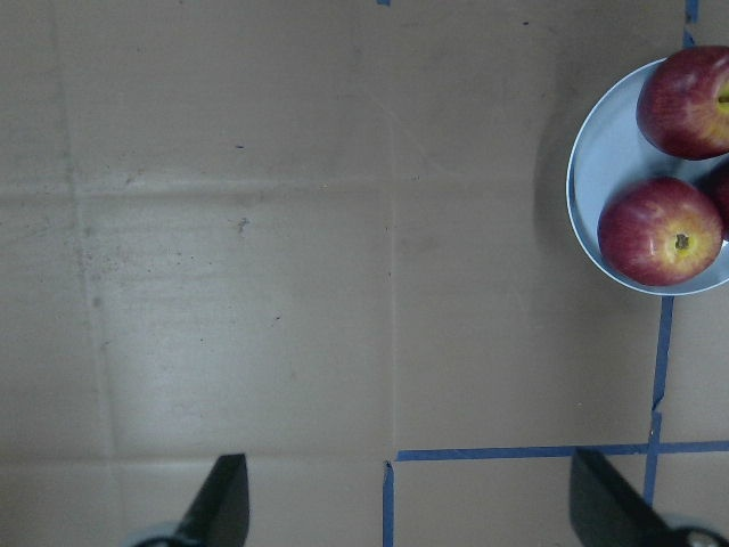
- From the fingertips, how would one move along the gripper's axes to arrive at the apple near x=658, y=230, in m? Round it. Just the number. Use signs: + is right and up and forward.
= [+0.19, +0.07, +0.22]
